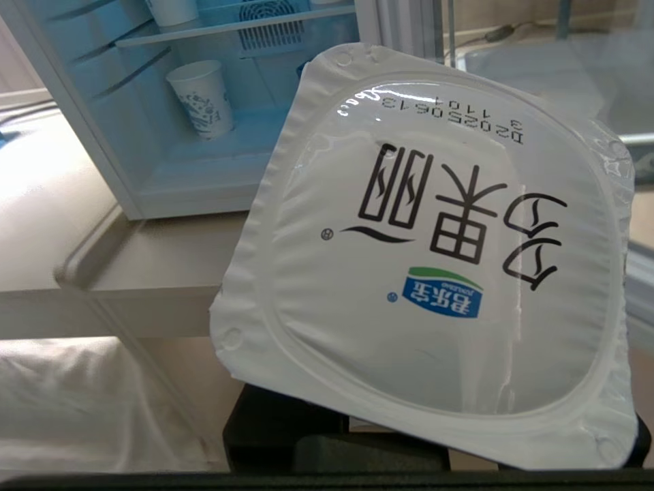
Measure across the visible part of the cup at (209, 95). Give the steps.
Actual size ≈ 6.0 cm
Edges: (185, 109), (224, 87)
Size in the image = sqrt((224 - 185)^2 + (109 - 87)^2) = 45 px
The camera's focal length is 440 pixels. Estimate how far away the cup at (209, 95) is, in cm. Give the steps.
Distance = focal length * actual size / size in the image = 440 * 6.0 / 45 = 58.7 cm
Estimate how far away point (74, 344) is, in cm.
85.9
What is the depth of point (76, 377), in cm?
85.2
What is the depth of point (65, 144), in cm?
86.3
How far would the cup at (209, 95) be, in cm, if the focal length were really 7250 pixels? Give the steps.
Distance = focal length * actual size / size in the image = 7250 * 6.0 / 45 = 966.7 cm
